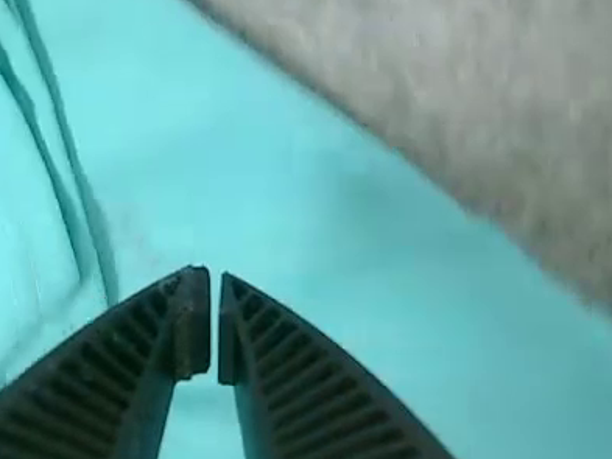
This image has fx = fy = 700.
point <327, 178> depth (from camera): 19 centimeters
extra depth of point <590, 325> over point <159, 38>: 3 centimeters
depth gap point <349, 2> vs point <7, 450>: 10 centimeters
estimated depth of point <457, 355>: 21 centimeters
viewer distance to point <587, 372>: 21 centimeters
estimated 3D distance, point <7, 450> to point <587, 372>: 17 centimeters
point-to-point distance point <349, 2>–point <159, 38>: 5 centimeters
